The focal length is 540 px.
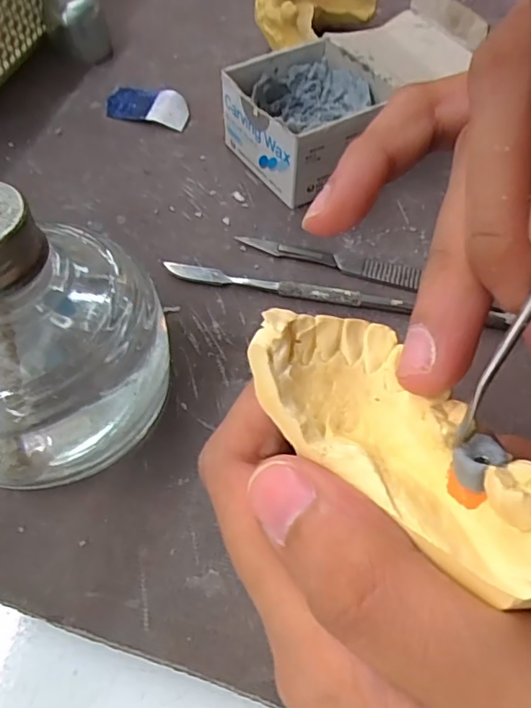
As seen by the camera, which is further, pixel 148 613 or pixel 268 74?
pixel 268 74

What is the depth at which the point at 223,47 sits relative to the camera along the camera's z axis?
0.30 m

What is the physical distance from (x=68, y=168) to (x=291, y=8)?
0.436 feet

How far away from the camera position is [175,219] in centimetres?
22.7

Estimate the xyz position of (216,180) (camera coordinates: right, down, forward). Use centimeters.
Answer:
(-2.1, -7.6, 23.9)

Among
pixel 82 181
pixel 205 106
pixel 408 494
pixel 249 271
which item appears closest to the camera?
pixel 408 494

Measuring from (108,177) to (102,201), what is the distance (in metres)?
0.02

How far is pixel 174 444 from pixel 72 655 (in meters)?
0.06

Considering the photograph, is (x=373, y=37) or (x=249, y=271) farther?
(x=373, y=37)

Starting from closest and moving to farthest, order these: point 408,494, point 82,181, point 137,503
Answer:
point 408,494
point 137,503
point 82,181

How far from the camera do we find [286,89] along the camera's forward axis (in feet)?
0.81

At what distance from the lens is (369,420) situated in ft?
0.34

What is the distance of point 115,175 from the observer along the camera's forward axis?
24.0cm

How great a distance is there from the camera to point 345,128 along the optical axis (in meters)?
0.21

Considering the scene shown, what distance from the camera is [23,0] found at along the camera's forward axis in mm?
262

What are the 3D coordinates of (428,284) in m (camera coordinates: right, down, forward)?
(0.029, -0.012, 0.096)

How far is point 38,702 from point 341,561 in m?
0.10

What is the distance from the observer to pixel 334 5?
0.30 metres

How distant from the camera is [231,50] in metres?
0.30

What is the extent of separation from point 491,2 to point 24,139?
0.29 meters

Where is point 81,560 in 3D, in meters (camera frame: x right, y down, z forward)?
(-0.050, 0.056, 0.150)

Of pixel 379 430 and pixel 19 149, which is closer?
pixel 379 430

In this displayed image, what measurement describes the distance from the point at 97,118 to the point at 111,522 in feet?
0.65
